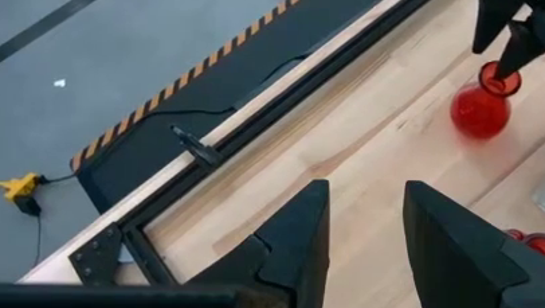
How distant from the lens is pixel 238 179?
537 mm

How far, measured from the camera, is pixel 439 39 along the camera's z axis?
0.547 metres

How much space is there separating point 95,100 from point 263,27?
2.181ft

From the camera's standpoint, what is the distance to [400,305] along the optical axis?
0.456m

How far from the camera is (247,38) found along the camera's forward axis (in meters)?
1.609

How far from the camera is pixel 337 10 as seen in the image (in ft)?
5.157

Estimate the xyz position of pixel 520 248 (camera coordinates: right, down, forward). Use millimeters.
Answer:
(40, 15, 66)

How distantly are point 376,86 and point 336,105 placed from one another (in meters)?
0.058

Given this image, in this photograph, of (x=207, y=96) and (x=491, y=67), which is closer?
(x=491, y=67)

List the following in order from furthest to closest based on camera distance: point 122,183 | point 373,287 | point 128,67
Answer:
point 128,67
point 122,183
point 373,287

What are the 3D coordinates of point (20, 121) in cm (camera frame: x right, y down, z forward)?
(-90.4, -12.2, 170.2)

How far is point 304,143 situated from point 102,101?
4.309ft

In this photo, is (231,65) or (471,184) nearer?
(471,184)

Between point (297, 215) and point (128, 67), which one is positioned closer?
point (297, 215)

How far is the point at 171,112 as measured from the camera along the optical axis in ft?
5.122

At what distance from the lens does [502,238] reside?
0.227 feet

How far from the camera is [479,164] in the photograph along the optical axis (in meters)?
0.485

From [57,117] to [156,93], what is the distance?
36.8cm

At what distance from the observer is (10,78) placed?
1.779m

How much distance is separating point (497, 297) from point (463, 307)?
0.040ft

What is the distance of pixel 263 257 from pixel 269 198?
1.496ft

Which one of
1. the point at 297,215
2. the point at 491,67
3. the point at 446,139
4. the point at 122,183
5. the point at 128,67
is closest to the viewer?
the point at 297,215

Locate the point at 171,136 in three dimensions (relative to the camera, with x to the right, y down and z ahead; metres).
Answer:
(-0.335, -0.062, 1.525)
